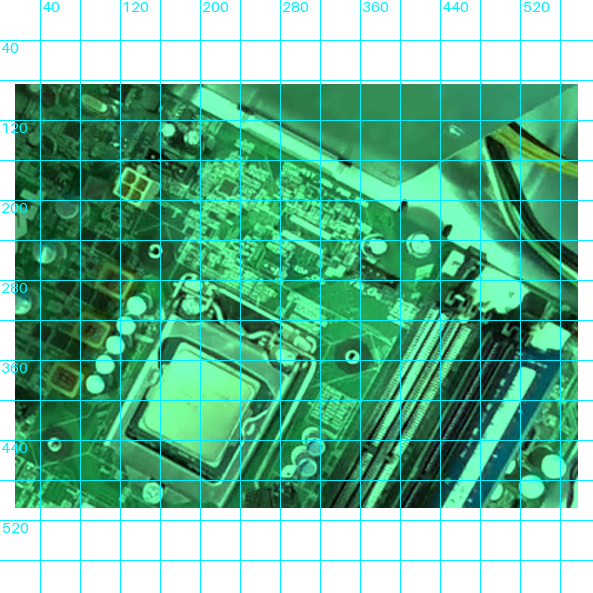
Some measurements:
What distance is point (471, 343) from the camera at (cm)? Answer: 19.9 cm.
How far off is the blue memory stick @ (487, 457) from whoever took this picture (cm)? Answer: 18.1 cm.
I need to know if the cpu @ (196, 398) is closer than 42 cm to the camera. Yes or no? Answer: Yes.
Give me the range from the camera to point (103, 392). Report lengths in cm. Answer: 19.3 cm.
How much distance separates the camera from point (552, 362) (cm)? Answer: 17.8 cm.
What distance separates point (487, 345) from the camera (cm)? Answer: 19.6 cm.
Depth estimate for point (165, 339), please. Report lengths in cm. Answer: 19.1 cm.
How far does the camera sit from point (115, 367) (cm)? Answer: 19.3 cm.
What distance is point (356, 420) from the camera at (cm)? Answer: 20.1 cm.
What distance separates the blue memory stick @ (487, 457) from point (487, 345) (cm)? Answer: 3.6 cm.
